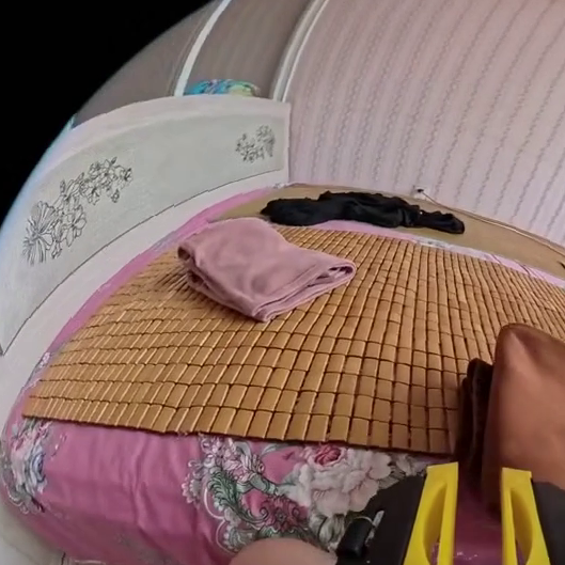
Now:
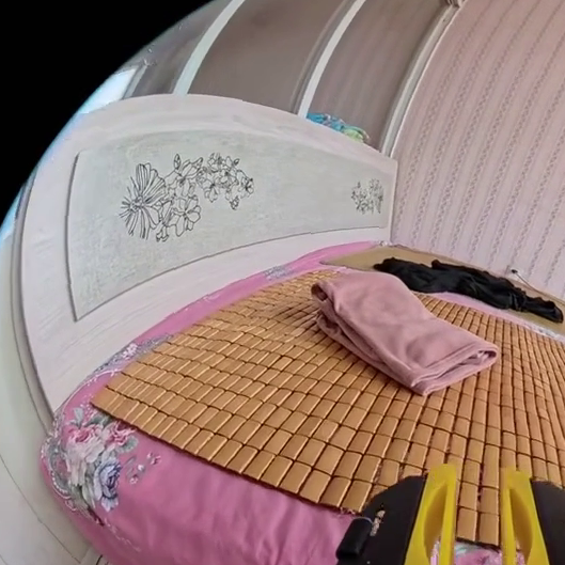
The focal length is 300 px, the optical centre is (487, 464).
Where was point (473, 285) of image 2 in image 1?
[358, 209]
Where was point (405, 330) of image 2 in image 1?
[253, 267]
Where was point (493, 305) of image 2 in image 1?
[380, 225]
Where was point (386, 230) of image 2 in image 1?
[282, 171]
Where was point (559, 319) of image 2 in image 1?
[458, 231]
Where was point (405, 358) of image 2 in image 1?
[250, 292]
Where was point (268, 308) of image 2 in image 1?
[150, 280]
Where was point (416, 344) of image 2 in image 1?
[261, 277]
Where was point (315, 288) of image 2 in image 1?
[180, 251]
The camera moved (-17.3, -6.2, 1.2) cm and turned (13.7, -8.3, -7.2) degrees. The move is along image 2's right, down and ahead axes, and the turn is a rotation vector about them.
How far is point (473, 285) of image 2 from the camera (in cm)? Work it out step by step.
Same point in image 1: (358, 209)
Lens distortion: too large to triangulate
Depth ~ 104.2 cm
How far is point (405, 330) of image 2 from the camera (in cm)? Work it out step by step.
Same point in image 1: (253, 267)
Lens distortion: too large to triangulate
Depth ~ 51.3 cm
